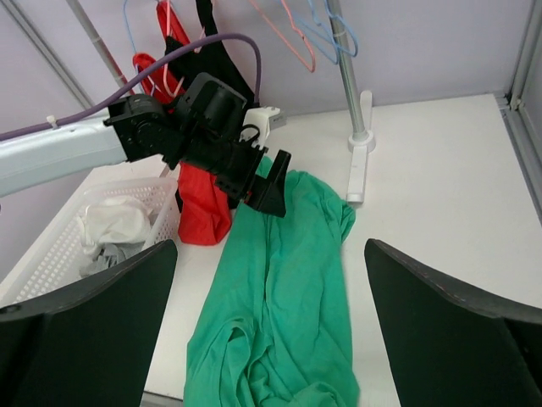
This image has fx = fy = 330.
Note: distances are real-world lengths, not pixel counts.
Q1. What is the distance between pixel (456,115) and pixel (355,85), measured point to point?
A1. 0.264 m

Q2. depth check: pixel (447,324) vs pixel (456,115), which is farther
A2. Pixel (456,115)

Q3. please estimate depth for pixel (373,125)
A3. 0.784 m

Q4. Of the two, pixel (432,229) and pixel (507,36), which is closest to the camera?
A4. Pixel (432,229)

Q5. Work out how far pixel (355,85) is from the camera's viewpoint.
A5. 0.639 m

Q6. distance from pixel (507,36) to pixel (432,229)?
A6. 0.466 m

